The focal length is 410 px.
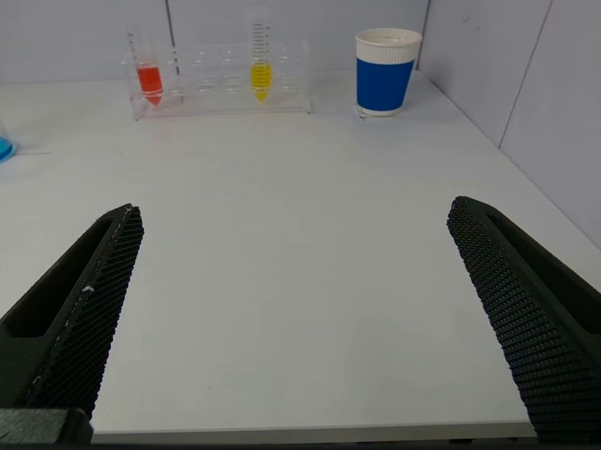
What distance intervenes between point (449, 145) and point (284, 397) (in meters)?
0.355

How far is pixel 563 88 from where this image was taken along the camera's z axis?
0.371 meters

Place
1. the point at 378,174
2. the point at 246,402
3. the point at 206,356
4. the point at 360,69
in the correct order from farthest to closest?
the point at 360,69
the point at 378,174
the point at 206,356
the point at 246,402

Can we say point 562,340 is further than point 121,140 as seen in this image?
No

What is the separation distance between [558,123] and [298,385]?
1.068ft

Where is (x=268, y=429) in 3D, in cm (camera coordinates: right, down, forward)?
(-1.7, 10.7, 21.0)

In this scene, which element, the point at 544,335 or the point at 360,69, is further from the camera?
the point at 360,69

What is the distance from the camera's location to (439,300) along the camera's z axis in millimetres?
287

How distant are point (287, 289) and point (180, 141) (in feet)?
0.882

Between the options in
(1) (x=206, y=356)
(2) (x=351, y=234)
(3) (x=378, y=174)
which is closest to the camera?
(1) (x=206, y=356)

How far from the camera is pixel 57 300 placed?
86 millimetres

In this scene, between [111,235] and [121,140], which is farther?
[121,140]

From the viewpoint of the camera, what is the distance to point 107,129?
0.499m

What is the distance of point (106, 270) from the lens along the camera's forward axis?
9.5cm

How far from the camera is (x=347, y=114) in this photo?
1.773 feet

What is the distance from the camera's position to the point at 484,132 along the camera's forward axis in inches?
19.68

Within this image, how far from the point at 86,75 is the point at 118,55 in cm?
7.0

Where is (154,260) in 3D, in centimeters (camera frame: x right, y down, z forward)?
(-11.5, 2.8, 31.0)

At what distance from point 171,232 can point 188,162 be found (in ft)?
0.395

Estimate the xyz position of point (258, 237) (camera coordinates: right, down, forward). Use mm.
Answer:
(-36, 10, 337)

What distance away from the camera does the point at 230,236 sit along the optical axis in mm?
336

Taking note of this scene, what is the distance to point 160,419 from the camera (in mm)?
211

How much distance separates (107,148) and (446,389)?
1.382ft
